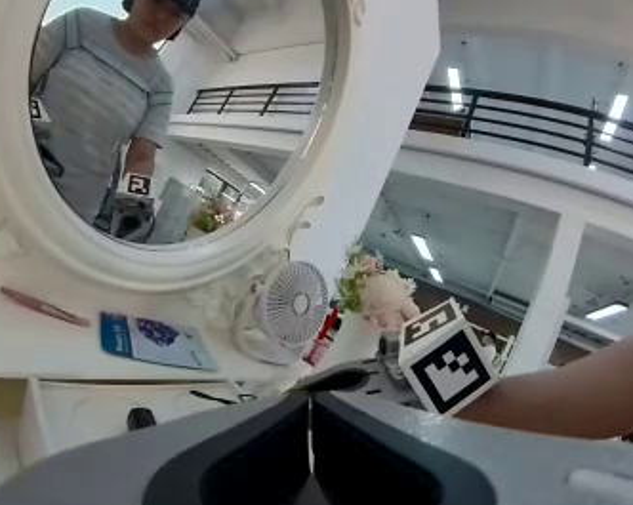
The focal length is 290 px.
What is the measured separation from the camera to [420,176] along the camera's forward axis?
288.1cm

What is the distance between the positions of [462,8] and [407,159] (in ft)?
9.167

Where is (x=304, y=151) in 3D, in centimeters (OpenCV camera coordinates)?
(-2.4, -19.6, 53.9)

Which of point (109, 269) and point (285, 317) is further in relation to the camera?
point (285, 317)

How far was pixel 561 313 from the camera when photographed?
6.088 ft

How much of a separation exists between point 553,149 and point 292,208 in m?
3.237

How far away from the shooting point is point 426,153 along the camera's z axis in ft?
9.419

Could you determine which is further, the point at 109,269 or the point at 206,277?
the point at 206,277

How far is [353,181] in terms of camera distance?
2.304 ft

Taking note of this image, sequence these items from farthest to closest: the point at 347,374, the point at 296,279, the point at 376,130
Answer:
1. the point at 376,130
2. the point at 296,279
3. the point at 347,374

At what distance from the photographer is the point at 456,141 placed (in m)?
2.670

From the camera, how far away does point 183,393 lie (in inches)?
11.49

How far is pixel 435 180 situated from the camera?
276.8cm

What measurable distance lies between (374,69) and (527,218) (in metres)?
2.750

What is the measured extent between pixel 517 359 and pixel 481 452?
2.567 m

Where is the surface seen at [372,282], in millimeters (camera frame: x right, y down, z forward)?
(81, 44, 409)

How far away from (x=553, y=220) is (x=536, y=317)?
0.945m

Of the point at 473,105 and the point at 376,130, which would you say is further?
the point at 473,105

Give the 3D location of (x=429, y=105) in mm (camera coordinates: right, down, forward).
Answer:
(1425, -1837, 3266)

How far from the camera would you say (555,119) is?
8.218 feet

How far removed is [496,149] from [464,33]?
7.930 feet

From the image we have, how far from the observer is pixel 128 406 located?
0.223 m

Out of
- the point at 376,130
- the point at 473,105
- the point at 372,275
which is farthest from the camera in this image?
the point at 473,105
